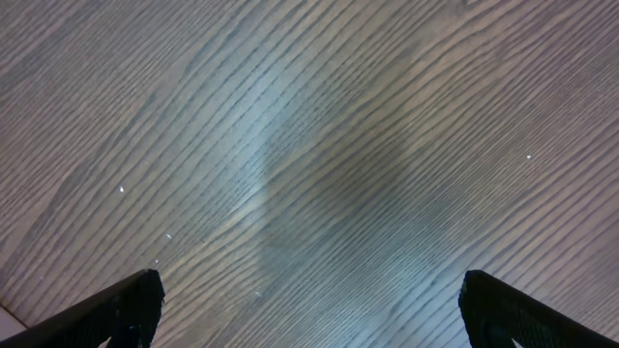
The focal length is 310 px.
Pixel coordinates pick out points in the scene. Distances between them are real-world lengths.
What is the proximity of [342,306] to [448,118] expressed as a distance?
192 mm

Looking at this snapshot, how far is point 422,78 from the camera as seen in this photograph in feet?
0.862

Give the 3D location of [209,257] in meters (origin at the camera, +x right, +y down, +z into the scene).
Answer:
(-0.087, 0.076, 0.281)

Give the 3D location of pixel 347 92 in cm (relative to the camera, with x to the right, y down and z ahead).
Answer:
(3.4, -6.8, 26.4)

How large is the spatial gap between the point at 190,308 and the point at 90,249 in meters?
0.104

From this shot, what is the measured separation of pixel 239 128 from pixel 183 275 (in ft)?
0.471

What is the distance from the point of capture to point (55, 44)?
259 mm

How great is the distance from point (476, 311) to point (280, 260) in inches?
8.35

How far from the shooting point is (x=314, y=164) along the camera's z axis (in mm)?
271

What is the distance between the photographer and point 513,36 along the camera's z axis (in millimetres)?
259

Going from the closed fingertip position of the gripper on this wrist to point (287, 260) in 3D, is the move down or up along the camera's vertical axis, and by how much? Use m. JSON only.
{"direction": "down", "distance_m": 0.044}

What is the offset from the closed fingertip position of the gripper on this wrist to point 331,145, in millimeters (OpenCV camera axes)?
(21, -58, 174)

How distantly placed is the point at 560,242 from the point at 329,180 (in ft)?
0.713

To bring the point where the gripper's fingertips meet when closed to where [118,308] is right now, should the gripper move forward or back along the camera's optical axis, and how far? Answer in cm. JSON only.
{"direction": "back", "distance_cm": 2.0}

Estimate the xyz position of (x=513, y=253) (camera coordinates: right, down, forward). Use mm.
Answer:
(187, 73, 282)

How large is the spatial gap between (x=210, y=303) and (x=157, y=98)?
0.188 m

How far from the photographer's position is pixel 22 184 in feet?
0.897

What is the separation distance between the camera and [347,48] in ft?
0.852

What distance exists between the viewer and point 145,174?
10.72 inches

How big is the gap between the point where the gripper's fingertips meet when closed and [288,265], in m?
0.194

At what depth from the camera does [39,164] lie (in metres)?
0.271

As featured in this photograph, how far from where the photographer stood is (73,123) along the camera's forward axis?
26.7 centimetres
